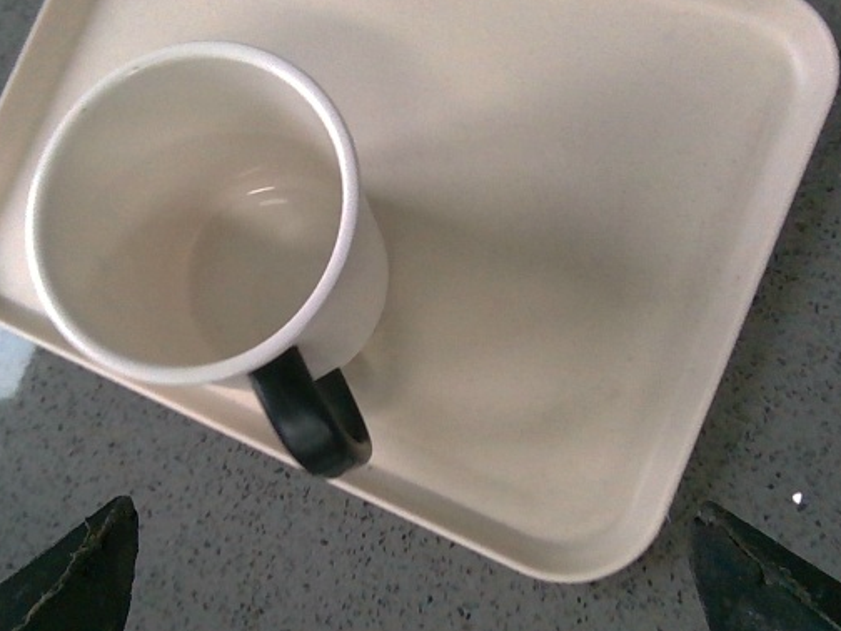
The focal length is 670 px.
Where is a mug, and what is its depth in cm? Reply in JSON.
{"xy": [201, 214], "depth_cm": 25.5}
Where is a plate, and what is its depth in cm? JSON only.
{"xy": [626, 296], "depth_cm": 23.9}
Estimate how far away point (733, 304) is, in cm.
22.6
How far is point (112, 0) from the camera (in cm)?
29.5
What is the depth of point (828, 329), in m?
0.226
